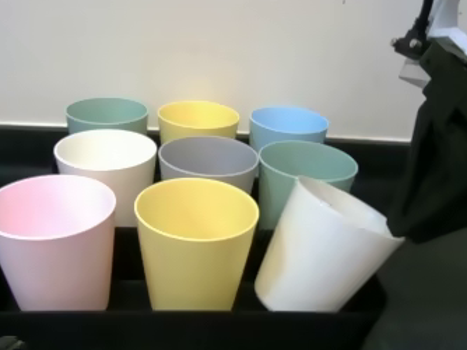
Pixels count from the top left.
If the white cup @ (322, 248) slides right in the image, does the sideways gap between it and the pink cup @ (51, 241) get smaller?
Answer: No
In a left-right flipped copy of this picture, which side would the pink cup @ (51, 241) be on relative to the yellow cup @ (196, 241), left or right?
Answer: Right
Pulling the white cup @ (322, 248) to centre it in the picture: is the trailing edge its left or right side?
Answer: Right
Would the tray @ (162, 325) be left of centre in a horizontally flipped copy of this image?
Answer: No
Suppose a half-photo thumbnail must exclude the part of the tray @ (162, 325). Which half, right or left, should it show?
Answer: Right
